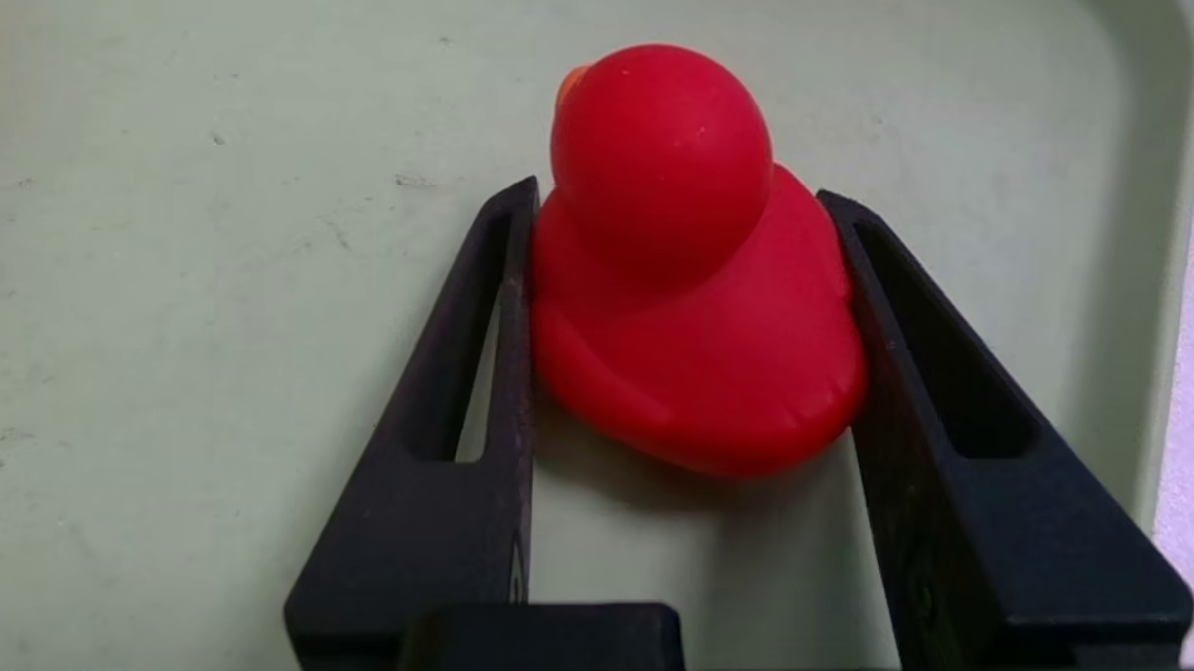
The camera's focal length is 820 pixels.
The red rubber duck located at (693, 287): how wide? Looks like 4.5 centimetres.
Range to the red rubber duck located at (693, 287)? Estimated at 10.5 centimetres.
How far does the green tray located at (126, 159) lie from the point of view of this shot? Looks like 12.8 centimetres.
